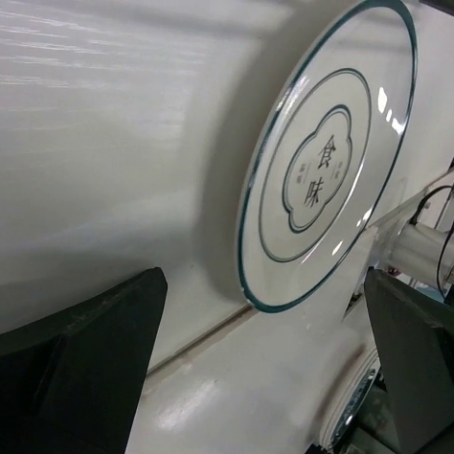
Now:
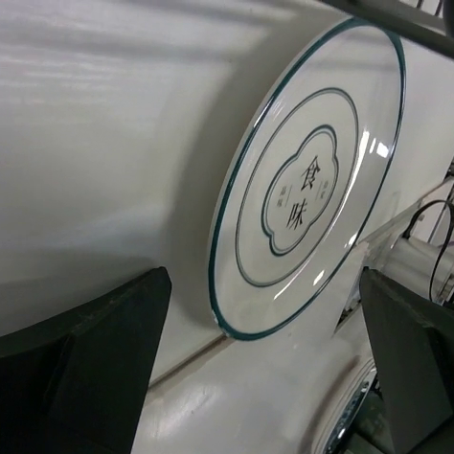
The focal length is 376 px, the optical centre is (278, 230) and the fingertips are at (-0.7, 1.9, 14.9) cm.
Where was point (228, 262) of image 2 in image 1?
[253, 236]
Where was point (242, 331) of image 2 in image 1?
[266, 303]
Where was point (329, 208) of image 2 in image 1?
[343, 187]
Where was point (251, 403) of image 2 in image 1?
[265, 381]
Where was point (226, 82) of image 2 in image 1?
[255, 60]
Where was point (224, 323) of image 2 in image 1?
[250, 294]
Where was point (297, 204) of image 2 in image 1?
[314, 182]
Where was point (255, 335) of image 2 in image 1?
[276, 308]
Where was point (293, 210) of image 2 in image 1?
[310, 187]
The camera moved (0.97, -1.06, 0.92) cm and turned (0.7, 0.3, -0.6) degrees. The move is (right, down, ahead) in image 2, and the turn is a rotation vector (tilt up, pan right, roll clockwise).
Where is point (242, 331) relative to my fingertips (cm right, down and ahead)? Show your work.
Same point in image 1: (266, 303)
Lens distortion: small
With the camera's turn undone = (266, 303) rotated by (-0.7, -0.3, 0.6) degrees = (263, 308)
Parallax in y = 308 - 331 = -23 px
Pixels from centre = 308 - 230 = 78 px
Depth = (focal length * move down - pixels from centre * move ahead) / parallax = (376 * (-1.06) - 78 * 0.92) / (-23) = (-398.56 - 71.76) / (-23) = -470.32 / (-23) = 20.4 cm
Right of the camera = (x - centre x) * depth / focal length = (242 - 278) * 20.4 / 376 = -2.0 cm
Down from the camera = (y - centre y) * depth / focal length = (331 - 230) * 20.4 / 376 = 5.5 cm
From the fingertips = (right, down, depth) - fingertips = (-2.0, 5.5, 20.4) - (-0.7, 1.9, 14.9) = (-1.3, 3.6, 5.5) cm
Between the fingers? no
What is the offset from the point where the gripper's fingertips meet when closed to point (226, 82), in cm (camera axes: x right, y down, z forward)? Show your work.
Same point in image 1: (255, 60)
Lens distortion: small
With the camera's turn undone = (255, 60) rotated by (-0.7, -0.3, 0.6) degrees = (255, 65)
Parallax in x = 255 - 226 = 29 px
Pixels from centre = 255 - 278 = -23 px
Depth = (focal length * move right - pixels from centre * move ahead) / parallax = (376 * 0.97 - (-23) * 0.92) / 29 = (364.72 - (-21.16)) / 29 = 385.88 / 29 = 13.3 cm
Right of the camera = (x - centre x) * depth / focal length = (226 - 278) * 13.3 / 376 = -1.8 cm
Down from the camera = (y - centre y) * depth / focal length = (82 - 230) * 13.3 / 376 = -5.2 cm
From the fingertips = (right, down, depth) - fingertips = (-1.8, -5.2, 13.3) - (-0.7, 1.9, 14.9) = (-1.1, -7.1, -1.6) cm
Between the fingers? no
